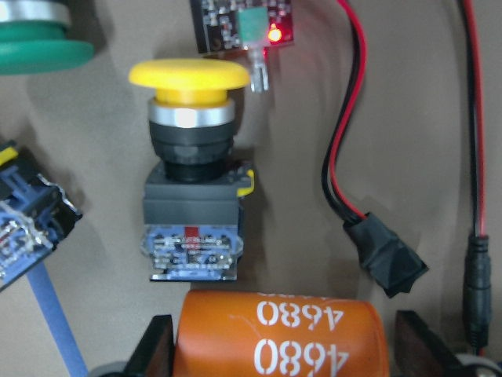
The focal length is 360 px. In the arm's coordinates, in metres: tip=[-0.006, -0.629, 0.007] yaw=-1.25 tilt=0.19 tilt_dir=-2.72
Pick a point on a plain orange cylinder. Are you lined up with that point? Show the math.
Plain orange cylinder: at (234, 334)
Going straight down, the gripper lands at: (278, 301)
Offset right in the picture ≈ -0.019 m
Offset up in the picture ≈ 0.016 m, after correcting for the viewing angle (in raw pixels, the point is below the landing spot)
Picture right, in the arm's axes = (cos(yaw), sin(yaw)) = (cos(-1.25), sin(-1.25)) = (0.315, -0.949)
Picture up, in the arm's axes = (-sin(yaw), cos(yaw)) = (0.949, 0.315)
Move = offset right × picture right + offset up × picture up = -0.019 × (0.315, -0.949) + 0.016 × (0.949, 0.315) = (0.009, 0.023) m
New position = tip + move = (-0.006, -0.629) + (0.009, 0.023) = (0.003, -0.606) m
Length of the move = √(0.009² + 0.023²) = 0.025 m
Lined up (within 0.02 m)? 0.025 ≥ 0.02, so no
